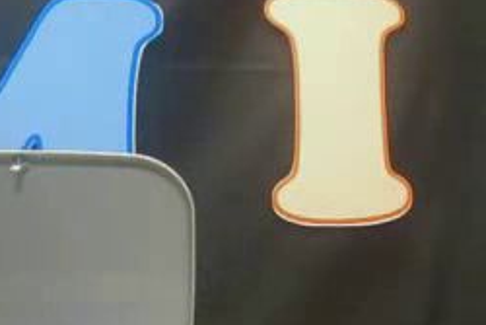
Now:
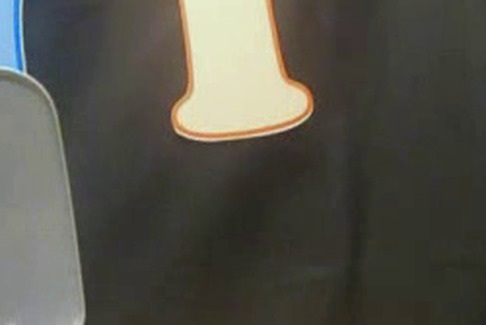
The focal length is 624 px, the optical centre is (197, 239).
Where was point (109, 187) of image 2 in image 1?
[203, 258]
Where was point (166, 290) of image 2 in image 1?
out of view
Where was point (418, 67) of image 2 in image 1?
out of view
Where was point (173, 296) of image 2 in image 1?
out of view
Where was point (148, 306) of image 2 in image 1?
out of view
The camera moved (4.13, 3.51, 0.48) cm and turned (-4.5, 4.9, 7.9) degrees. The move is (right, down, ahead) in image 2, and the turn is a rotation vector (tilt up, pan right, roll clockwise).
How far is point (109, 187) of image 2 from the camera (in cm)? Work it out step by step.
Same point in image 1: (203, 258)
Lens distortion: too large to triangulate
Depth by eye ≈ 64.6 cm
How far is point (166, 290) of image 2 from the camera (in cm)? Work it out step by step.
Same point in image 1: out of view, so can't triangulate
Depth by eye ≈ 68.4 cm
